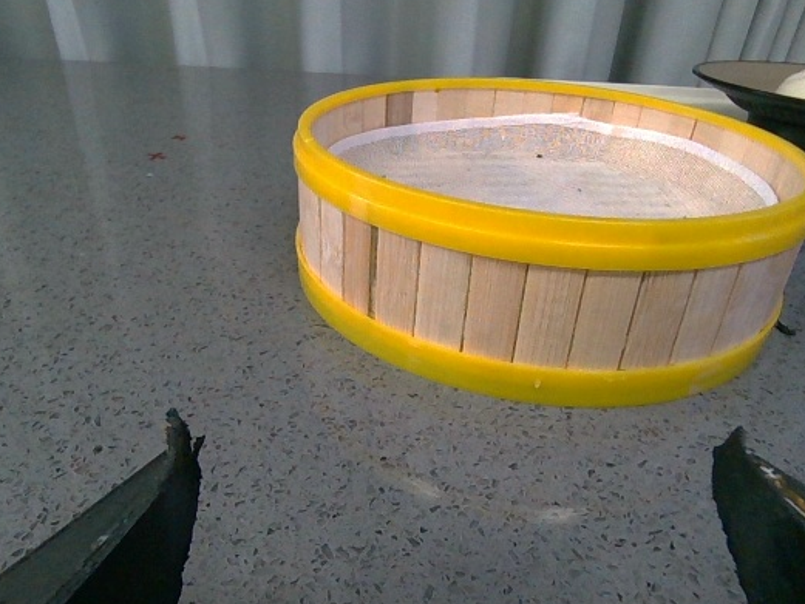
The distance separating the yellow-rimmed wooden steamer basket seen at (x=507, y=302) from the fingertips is ten centimetres.
